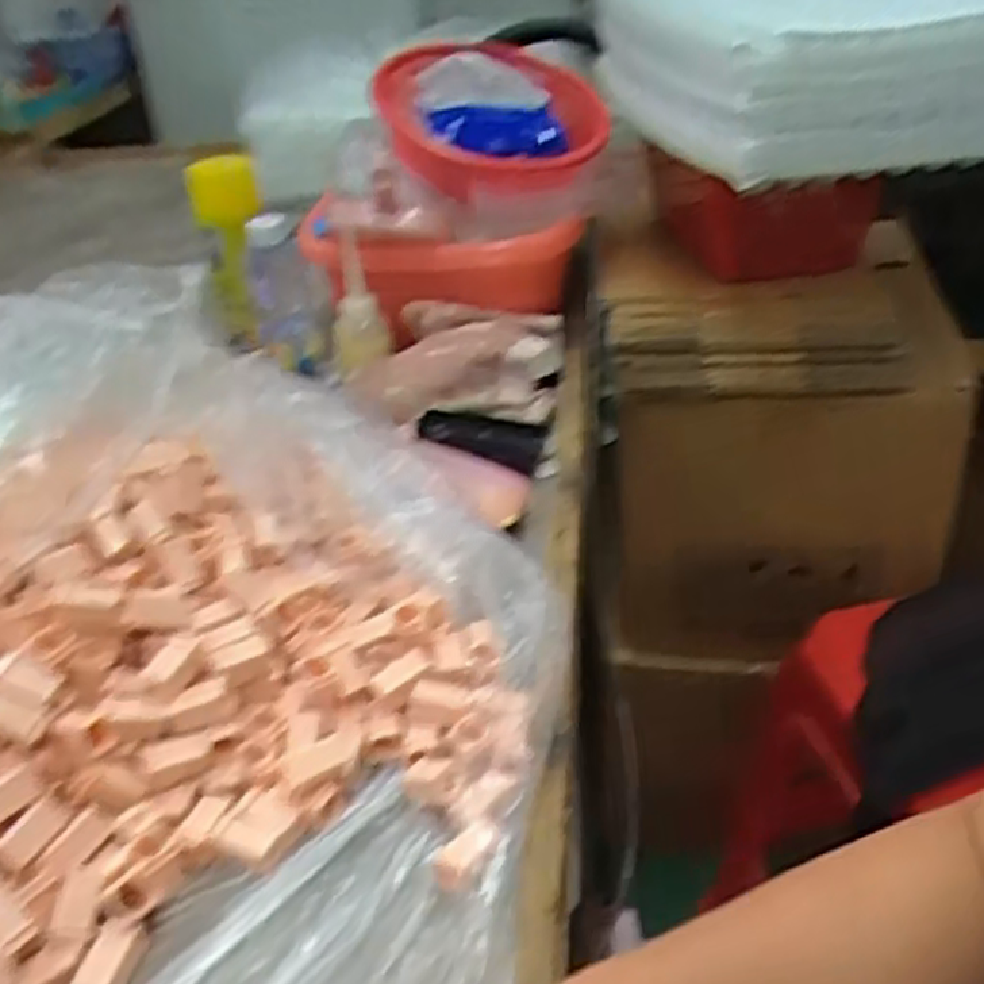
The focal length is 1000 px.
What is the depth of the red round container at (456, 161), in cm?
90.5
